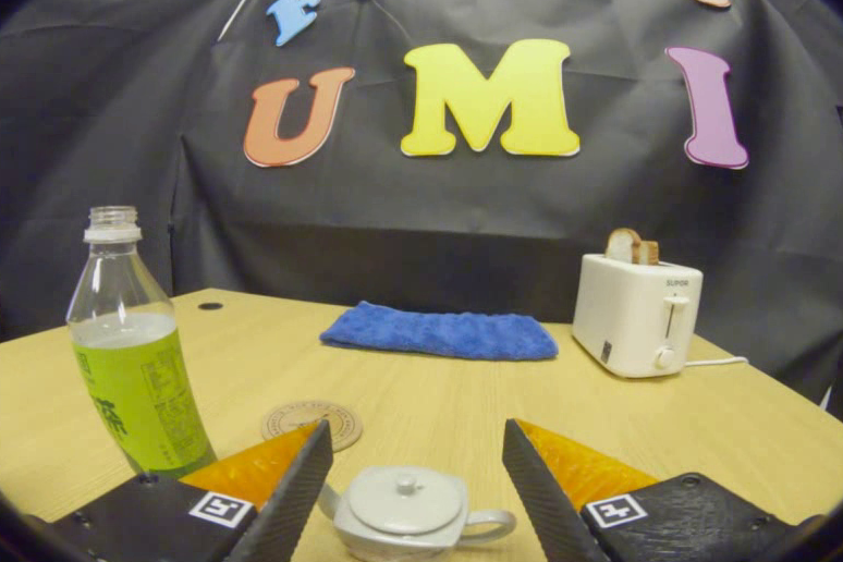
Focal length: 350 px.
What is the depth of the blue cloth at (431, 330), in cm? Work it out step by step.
Actual size: about 35.4 cm
Opposite edges: (333, 323), (554, 341)
Size in pixels = sqrt((554 - 333)^2 + (341 - 323)^2) = 222 px
Depth = focal length * actual size / size in pixels = 350 * 35.4 / 222 = 55.8 cm
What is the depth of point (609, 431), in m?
0.269
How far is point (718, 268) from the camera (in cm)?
49.0
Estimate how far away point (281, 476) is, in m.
0.091
